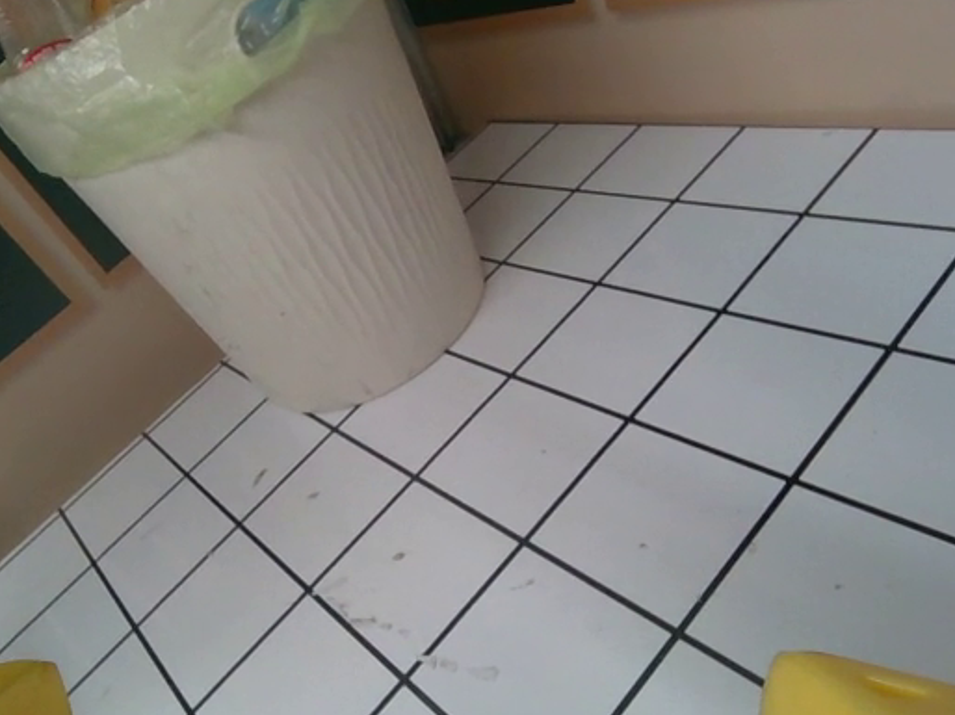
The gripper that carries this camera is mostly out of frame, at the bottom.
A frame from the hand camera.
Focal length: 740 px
Question: left or right of the jaws: the pale plastic bag near (160, 75)
(A) right (B) left
Answer: (B) left

Question: Forward gap along the approach axis between gripper tips and the bin near (305, 227)?
(A) 39.6 centimeters (B) 23.8 centimeters
Answer: (A) 39.6 centimeters

Question: Range to the pale plastic bag near (160, 75)?
(A) 37.6 centimeters (B) 54.7 centimeters (C) 79.6 centimeters
Answer: (A) 37.6 centimeters

Question: How far left or right should I steer the arm to line up with the bin near (305, 227)?
(A) 6.1 centimeters right (B) 6.1 centimeters left
Answer: (B) 6.1 centimeters left

